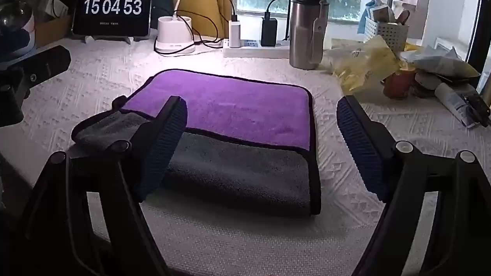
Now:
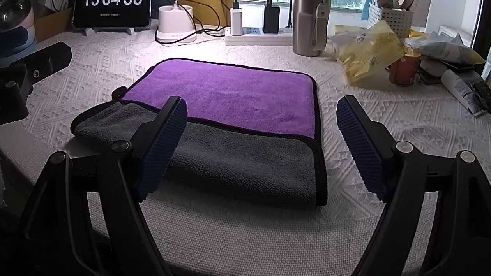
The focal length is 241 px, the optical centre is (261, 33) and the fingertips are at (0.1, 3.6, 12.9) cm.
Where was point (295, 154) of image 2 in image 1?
[291, 164]
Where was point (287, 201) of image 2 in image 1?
[282, 209]
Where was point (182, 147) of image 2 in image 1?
[180, 157]
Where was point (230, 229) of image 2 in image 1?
[227, 235]
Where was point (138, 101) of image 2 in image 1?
[138, 110]
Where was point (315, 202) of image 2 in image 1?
[309, 211]
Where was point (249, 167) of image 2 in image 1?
[246, 176]
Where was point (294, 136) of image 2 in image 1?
[289, 147]
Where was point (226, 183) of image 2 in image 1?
[223, 192]
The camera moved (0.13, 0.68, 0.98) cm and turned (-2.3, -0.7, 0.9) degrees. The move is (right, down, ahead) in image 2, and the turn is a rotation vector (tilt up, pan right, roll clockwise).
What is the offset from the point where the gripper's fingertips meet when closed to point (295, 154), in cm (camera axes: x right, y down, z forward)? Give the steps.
Same point in image 1: (291, 164)
Lens distortion: too large to triangulate
Depth ≈ 23.6 cm
Right of the camera ≈ 3.7 cm
Down from the camera ≈ 13.1 cm
Offset = (right, down, depth) − fingertips = (3.7, 13.1, 23.6) − (0.1, 3.6, 12.9) = (3.6, 9.5, 10.7) cm
Would the fingertips close on that exact spot? no
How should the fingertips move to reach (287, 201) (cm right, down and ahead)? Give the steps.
Same point in image 1: (282, 209)
Lens distortion: too large to triangulate
Depth ≈ 17.6 cm
Right of the camera ≈ 2.3 cm
Down from the camera ≈ 15.0 cm
Offset = (right, down, depth) − fingertips = (2.3, 15.0, 17.6) − (0.1, 3.6, 12.9) = (2.2, 11.4, 4.7) cm
Would the fingertips close on that exact spot? no
